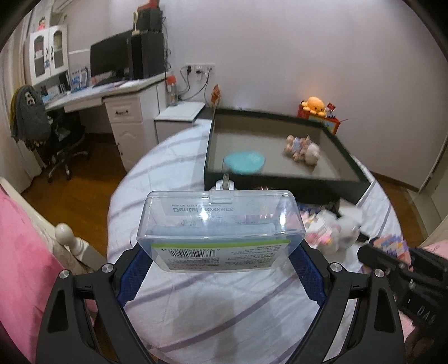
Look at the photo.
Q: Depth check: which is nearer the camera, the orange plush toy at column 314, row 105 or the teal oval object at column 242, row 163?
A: the teal oval object
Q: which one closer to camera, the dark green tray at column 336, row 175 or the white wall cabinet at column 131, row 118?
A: the dark green tray
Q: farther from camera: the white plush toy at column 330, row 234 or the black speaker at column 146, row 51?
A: the black speaker
